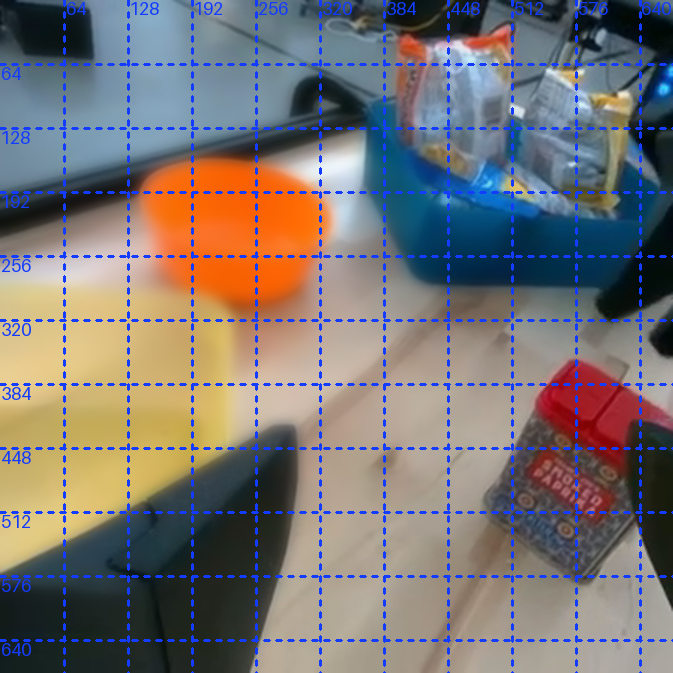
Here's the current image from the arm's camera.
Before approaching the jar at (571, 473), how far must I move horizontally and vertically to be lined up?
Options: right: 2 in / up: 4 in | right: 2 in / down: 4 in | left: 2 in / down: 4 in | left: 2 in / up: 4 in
right: 2 in / down: 4 in
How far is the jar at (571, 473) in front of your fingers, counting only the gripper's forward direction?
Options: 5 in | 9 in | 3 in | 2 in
5 in
